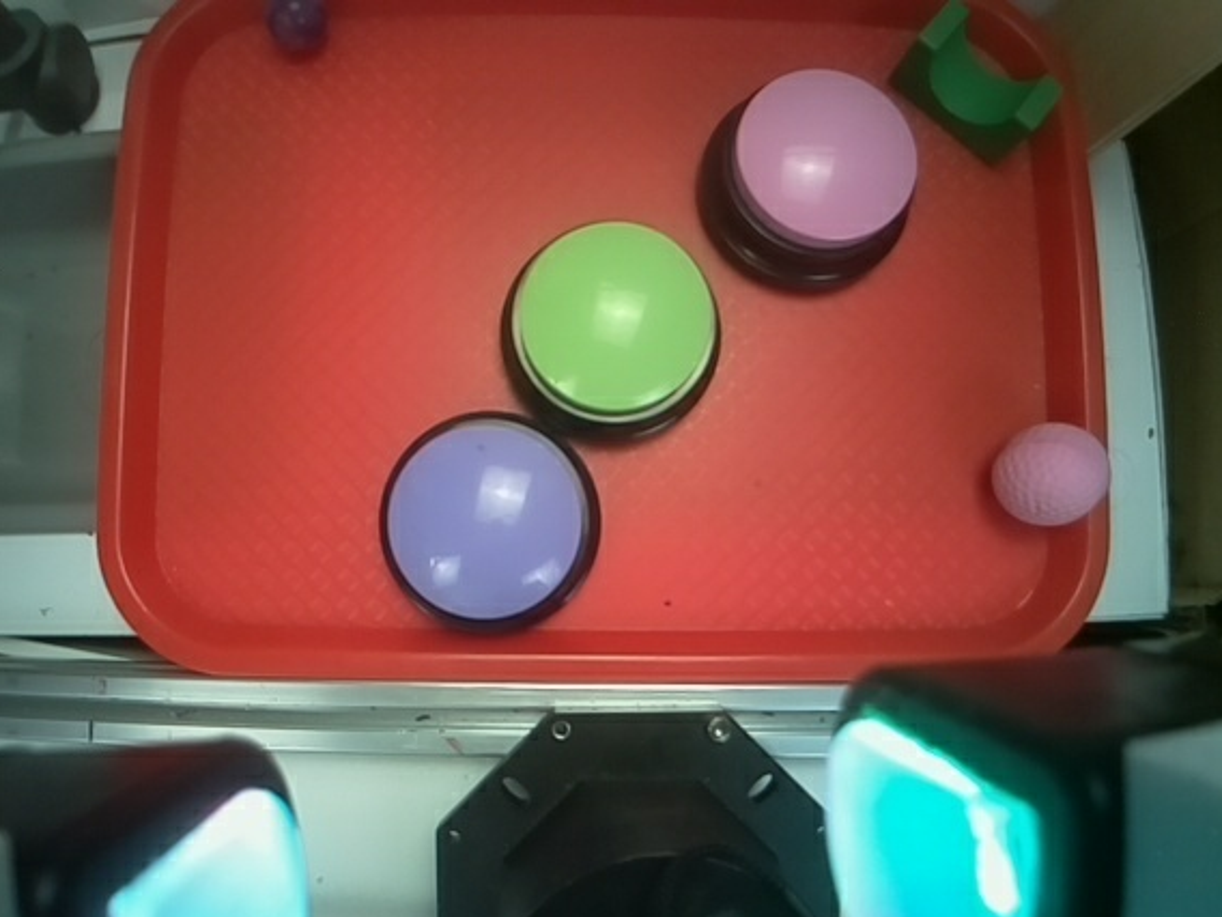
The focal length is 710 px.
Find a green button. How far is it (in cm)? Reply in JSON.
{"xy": [612, 330], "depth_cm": 25.9}
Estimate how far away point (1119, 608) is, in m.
0.297
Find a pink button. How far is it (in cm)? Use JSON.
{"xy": [822, 160], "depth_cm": 26.1}
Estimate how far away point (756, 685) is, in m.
0.276
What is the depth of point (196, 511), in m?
0.288
